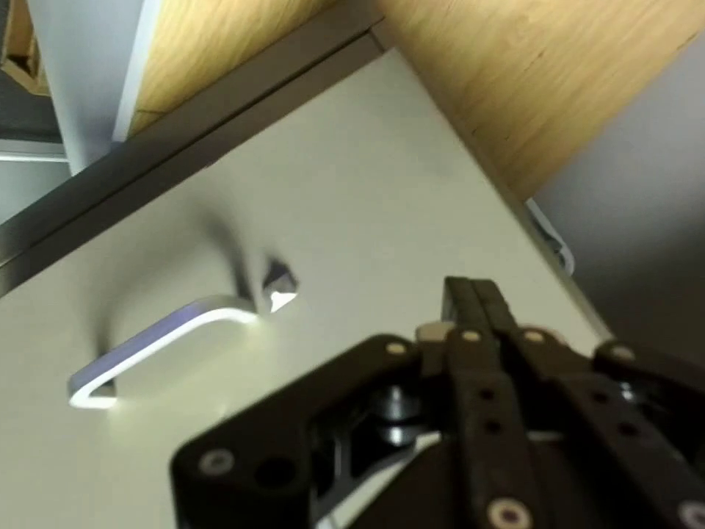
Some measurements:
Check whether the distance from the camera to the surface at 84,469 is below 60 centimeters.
Yes
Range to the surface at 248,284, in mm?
287
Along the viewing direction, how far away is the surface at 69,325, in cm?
31.8
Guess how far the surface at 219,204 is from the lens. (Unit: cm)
31.3
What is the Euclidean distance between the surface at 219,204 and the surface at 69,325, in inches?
4.5
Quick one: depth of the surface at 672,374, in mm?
110
